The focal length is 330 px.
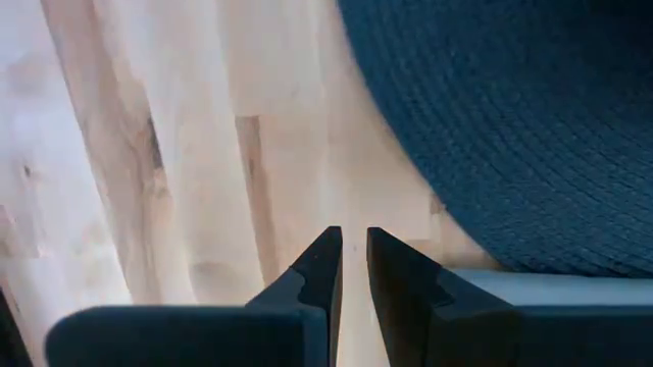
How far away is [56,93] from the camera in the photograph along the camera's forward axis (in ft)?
0.563

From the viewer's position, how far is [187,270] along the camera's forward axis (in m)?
0.190

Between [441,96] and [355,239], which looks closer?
[441,96]

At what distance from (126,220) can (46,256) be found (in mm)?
68

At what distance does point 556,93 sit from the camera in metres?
0.131

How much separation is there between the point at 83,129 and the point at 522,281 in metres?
0.234

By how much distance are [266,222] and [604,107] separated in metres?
0.156

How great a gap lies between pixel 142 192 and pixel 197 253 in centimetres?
4.5

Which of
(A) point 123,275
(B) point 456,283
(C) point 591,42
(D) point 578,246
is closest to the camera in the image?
(B) point 456,283

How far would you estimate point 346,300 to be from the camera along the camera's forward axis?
177mm

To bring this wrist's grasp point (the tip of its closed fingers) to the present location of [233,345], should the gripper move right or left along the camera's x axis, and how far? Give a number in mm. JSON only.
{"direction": "left", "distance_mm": 20}

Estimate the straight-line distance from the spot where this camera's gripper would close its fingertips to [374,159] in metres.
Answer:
0.054

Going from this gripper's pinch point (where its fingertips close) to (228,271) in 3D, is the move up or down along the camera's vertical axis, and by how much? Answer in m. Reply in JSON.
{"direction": "down", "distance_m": 0.029}

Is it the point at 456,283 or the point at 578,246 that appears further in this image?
the point at 578,246

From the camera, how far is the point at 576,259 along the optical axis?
148 millimetres

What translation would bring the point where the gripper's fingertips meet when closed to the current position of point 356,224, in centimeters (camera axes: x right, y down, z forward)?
(0.3, 0.0, 5.4)

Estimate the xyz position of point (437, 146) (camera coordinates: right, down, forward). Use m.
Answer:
(0.048, -0.018, 0.145)

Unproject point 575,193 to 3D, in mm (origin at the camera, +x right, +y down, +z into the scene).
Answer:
(106, 3, 140)

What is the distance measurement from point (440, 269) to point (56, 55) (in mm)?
205

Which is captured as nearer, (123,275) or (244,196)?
(244,196)

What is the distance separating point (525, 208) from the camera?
14.6cm

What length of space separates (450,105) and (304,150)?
0.068m

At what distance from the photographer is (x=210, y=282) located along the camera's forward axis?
0.190 meters

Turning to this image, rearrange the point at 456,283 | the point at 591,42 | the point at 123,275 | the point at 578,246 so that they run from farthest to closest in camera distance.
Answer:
the point at 123,275, the point at 578,246, the point at 591,42, the point at 456,283

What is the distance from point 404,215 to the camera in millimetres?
158

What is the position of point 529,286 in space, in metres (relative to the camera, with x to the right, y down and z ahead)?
(0.090, 0.045, 0.148)

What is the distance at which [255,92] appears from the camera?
153 millimetres
